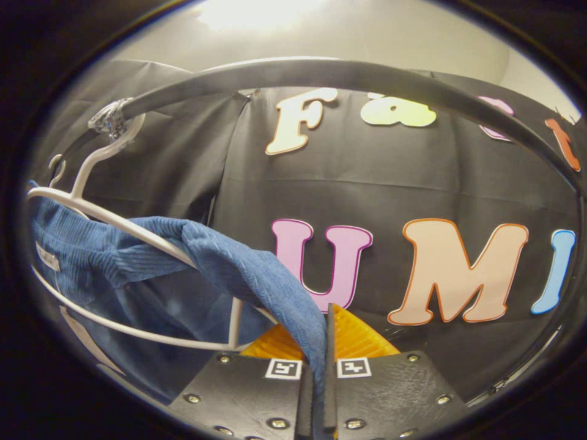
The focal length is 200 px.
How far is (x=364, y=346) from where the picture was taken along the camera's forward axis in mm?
73

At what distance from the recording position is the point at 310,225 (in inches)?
20.76

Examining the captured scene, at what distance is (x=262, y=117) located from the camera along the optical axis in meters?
0.76

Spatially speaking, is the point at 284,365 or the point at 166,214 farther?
the point at 166,214

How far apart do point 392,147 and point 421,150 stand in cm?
8.2

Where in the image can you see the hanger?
(130, 226)

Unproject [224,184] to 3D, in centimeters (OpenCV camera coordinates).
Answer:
(-29.4, -17.0, 77.7)

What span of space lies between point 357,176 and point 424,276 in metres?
0.33

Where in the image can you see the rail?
[356,76]

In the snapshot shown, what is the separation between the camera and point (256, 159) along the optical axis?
27.76 inches

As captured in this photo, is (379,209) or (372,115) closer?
(379,209)

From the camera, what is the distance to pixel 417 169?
39.3 cm

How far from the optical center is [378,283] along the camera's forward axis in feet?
1.34

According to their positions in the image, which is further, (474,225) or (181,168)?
(181,168)

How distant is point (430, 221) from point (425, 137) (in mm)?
274

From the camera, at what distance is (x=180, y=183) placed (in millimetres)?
640

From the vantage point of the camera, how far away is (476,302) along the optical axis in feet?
0.87

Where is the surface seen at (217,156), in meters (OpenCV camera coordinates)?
(-0.339, -0.309, 0.763)

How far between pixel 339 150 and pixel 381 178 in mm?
164
